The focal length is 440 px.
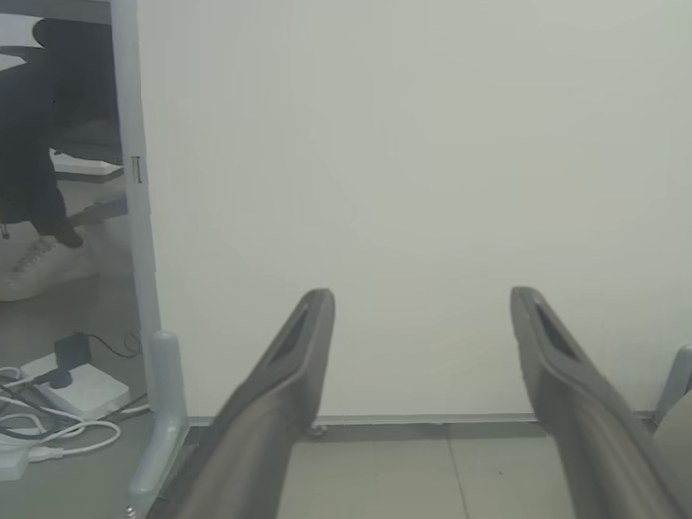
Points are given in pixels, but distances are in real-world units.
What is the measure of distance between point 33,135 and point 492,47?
1200 mm

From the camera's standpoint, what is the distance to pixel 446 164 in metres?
0.63

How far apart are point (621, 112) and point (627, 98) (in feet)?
0.07

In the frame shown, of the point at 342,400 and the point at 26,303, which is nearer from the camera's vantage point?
the point at 342,400

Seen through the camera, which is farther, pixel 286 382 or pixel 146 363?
pixel 146 363

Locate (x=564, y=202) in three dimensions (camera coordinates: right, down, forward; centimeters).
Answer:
(34.4, -9.1, 65.3)

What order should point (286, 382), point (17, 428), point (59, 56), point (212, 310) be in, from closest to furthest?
point (286, 382) < point (212, 310) < point (17, 428) < point (59, 56)

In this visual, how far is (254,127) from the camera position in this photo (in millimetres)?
617

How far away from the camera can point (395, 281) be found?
27.61 inches

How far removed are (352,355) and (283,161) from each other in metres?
0.33

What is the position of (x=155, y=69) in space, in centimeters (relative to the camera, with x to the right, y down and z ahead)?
(-23.1, -23.4, 59.3)

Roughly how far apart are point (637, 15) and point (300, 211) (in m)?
0.55

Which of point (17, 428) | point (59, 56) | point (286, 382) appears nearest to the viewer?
point (286, 382)

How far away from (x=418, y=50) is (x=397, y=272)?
31.9 centimetres

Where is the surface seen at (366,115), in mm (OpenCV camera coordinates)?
(30, -195, 609)

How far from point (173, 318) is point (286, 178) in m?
0.28

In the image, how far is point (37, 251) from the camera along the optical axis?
138.1cm

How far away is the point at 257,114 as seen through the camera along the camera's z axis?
24.06 inches

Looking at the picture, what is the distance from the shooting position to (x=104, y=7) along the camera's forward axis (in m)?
0.67

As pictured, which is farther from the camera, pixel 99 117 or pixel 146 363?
pixel 99 117

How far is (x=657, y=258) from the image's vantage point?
69.0cm

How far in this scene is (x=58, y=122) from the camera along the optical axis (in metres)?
1.33

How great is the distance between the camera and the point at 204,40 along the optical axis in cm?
57.9
